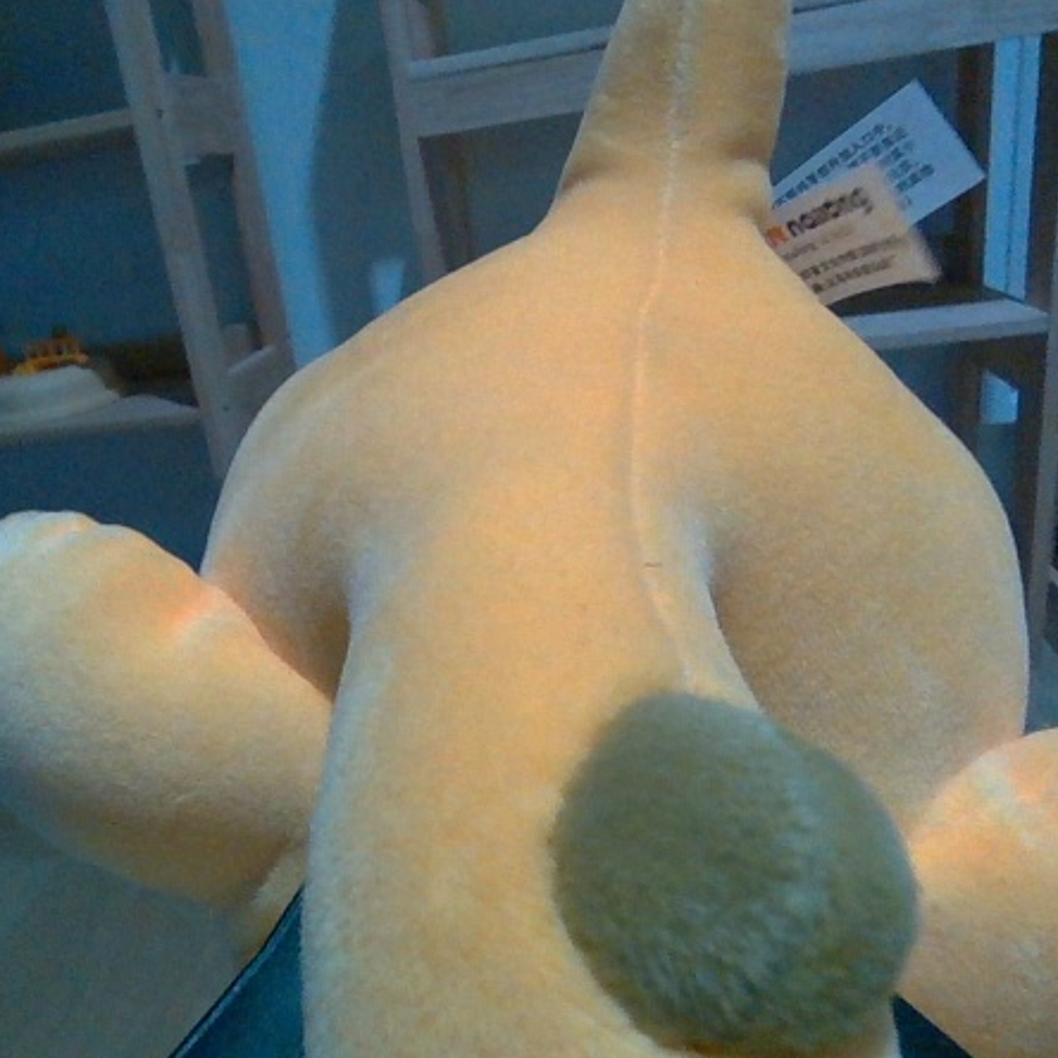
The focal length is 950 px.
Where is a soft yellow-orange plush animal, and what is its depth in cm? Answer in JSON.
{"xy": [596, 642], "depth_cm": 7.3}
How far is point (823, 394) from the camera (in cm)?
11.6
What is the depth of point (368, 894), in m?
0.067
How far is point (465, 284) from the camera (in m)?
0.139
